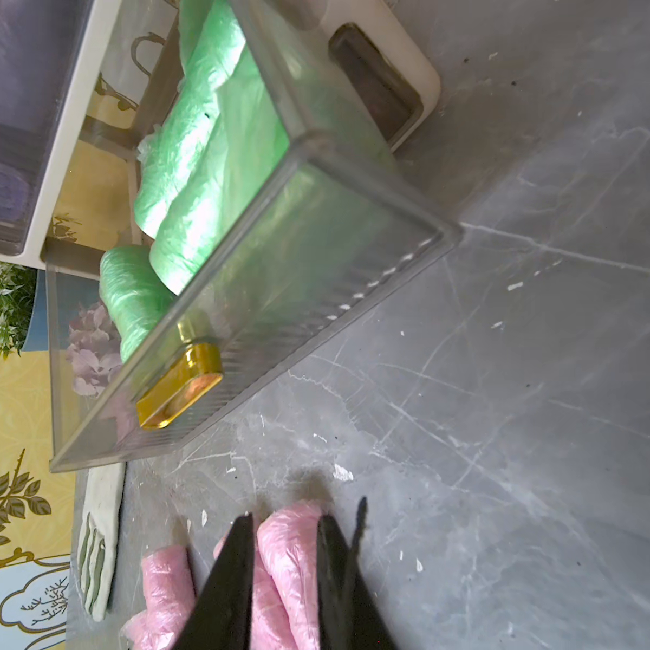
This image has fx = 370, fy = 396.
For the arm to point straight at the green roll seen at (136, 296), its up/down shift in the gripper's own frame is 0.9 inches up.
Along where the gripper points, the separation between its tips and the green roll seen at (136, 296) is 3.9 inches.
Aligning the TCP with the green roll seen at (136, 296) requires a shift to the left.
